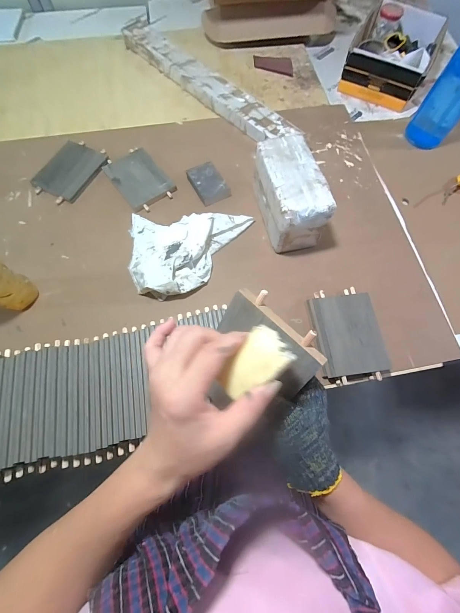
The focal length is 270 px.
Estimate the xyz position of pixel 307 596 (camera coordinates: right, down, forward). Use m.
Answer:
(0.055, 0.207, 0.188)

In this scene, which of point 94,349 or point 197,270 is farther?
point 197,270

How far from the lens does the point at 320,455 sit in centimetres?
26.6

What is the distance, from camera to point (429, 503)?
1.233 metres

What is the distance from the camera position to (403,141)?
0.784m

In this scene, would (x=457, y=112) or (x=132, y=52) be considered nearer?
(x=457, y=112)

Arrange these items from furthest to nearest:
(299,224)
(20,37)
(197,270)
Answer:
1. (20,37)
2. (197,270)
3. (299,224)

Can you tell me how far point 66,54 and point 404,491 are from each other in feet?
7.031

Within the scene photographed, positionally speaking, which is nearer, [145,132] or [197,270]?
[197,270]

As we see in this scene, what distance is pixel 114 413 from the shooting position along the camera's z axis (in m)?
0.388

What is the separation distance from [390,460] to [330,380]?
1136 mm

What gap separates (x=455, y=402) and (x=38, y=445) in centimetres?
166.7

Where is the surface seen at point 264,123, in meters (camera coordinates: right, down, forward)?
(0.089, -0.470, 0.717)

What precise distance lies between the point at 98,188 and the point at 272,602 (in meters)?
0.767

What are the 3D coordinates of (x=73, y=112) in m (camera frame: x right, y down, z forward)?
(-0.449, -0.554, 0.807)

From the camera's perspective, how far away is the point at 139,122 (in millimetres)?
782

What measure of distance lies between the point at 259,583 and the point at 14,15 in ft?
5.198

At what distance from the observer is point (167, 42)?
84.1cm

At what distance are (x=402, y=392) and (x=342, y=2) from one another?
1610 mm

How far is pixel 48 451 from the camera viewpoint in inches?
14.33

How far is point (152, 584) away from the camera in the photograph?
0.196 meters

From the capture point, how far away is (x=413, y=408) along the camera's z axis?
129.2cm

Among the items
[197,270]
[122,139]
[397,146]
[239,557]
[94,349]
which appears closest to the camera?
[239,557]
